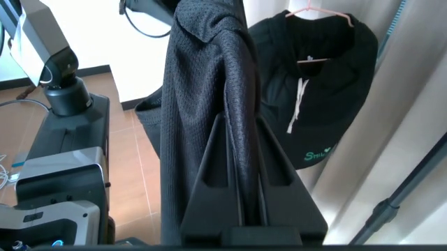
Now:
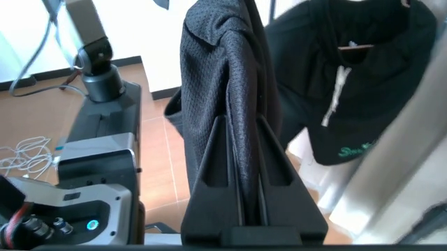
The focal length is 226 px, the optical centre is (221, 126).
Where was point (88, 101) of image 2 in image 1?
[51, 115]
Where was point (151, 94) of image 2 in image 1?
[121, 104]
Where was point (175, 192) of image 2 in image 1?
[148, 204]
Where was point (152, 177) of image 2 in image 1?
[123, 190]
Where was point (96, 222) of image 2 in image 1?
[61, 241]
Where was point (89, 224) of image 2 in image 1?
[54, 245]
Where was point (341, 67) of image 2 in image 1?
[300, 79]
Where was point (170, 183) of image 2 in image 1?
[142, 195]
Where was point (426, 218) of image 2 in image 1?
[374, 213]
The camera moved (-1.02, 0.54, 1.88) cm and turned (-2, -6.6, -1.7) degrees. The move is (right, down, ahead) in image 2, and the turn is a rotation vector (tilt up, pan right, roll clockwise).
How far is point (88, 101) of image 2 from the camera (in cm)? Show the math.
Same point in image 1: (51, 115)
Lens distortion: small
With the camera's turn undone = (51, 115) rotated by (2, 6.6, 1.7) degrees = (89, 104)
Parallax in y = 104 - 101 = 3 px, too small to triangulate
Depth by eye ≈ 54.9 cm
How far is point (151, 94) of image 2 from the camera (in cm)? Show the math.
Same point in image 1: (121, 104)
Lens distortion: small
With the camera's turn undone = (121, 104) rotated by (2, 6.6, 1.7) degrees = (151, 95)
Parallax in y = 95 - 94 = 1 px, too small to triangulate
Depth by eye ≈ 193.6 cm
